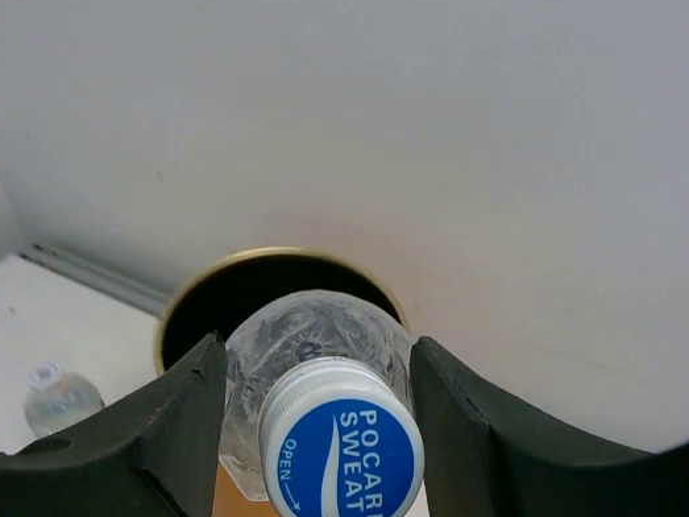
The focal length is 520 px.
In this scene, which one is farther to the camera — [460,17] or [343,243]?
[343,243]

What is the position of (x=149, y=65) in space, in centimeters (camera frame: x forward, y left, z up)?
(62.1, 23.5, 23.2)

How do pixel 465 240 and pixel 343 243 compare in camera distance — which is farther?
pixel 343 243

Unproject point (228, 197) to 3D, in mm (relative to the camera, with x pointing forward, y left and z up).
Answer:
(686, 154, 81)

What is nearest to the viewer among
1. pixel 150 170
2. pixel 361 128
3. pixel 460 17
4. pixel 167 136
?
pixel 460 17

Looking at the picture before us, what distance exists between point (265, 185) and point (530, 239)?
31.8 centimetres

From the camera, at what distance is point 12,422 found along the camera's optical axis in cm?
63.7

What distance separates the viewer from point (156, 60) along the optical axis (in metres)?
0.613

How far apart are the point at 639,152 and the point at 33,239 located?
0.985 meters

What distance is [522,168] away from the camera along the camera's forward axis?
0.502 m

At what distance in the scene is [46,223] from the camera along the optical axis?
91.0 cm

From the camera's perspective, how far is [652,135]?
0.441 m

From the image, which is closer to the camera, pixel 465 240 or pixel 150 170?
pixel 465 240

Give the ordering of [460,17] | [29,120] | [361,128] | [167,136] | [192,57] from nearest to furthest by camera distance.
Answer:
1. [460,17]
2. [361,128]
3. [192,57]
4. [167,136]
5. [29,120]

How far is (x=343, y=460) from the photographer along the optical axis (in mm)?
106

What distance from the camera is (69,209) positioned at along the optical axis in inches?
33.70

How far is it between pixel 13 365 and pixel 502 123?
70.0cm

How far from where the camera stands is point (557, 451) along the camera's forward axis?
0.222 ft

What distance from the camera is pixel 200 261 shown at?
0.784m

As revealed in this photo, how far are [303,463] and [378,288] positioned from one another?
39.0cm

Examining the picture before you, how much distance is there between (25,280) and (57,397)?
43.6 centimetres

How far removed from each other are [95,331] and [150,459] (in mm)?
767

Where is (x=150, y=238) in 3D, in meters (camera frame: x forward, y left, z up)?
(0.806, 0.304, 0.032)
